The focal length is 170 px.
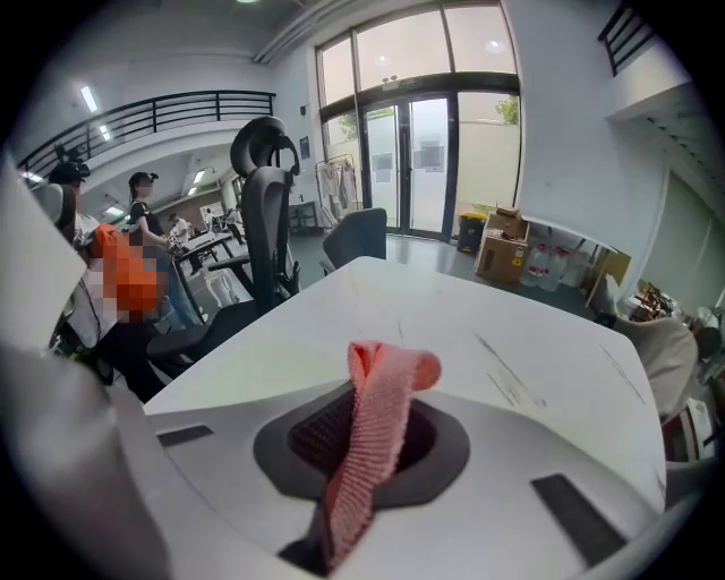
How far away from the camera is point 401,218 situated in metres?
2.965

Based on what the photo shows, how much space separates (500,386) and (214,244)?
212.0 centimetres

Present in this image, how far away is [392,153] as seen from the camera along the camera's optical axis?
2404mm

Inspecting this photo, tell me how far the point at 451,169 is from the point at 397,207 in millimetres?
1138

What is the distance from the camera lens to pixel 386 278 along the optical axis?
0.361m

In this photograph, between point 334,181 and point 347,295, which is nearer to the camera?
point 347,295

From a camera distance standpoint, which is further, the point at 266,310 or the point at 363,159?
the point at 363,159

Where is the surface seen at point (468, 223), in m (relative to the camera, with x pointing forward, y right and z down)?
(2.124, 1.450, -1.021)

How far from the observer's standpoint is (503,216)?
164.4 cm

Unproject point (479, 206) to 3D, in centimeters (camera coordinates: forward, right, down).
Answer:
(217.8, 173.8, -136.3)

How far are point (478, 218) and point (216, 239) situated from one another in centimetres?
315.9

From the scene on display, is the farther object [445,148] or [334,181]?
[334,181]

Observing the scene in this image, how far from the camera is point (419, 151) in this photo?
2187 mm

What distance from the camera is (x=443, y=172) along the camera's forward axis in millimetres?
2200

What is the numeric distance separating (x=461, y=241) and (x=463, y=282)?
249.2cm

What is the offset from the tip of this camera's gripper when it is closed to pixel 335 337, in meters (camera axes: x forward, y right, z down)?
(0.130, -0.036, 0.006)

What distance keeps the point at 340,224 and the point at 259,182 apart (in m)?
0.606

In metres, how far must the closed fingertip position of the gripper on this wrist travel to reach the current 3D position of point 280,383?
0.131

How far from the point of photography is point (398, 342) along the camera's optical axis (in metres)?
0.222

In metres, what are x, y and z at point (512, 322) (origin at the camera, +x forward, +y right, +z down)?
(0.226, 0.236, 0.043)

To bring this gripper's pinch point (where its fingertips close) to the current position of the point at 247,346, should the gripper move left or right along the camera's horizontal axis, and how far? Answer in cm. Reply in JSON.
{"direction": "left", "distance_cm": 17.4}

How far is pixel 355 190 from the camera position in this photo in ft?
9.532

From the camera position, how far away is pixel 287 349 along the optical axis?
22.1cm

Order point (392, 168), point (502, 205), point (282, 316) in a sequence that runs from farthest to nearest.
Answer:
point (392, 168) → point (502, 205) → point (282, 316)

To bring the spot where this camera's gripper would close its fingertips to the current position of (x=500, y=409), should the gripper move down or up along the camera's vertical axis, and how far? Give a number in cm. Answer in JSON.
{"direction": "down", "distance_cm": 6.6}

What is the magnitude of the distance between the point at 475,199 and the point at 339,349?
3.008 metres

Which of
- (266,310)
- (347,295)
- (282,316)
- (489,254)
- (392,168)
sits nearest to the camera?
(282,316)
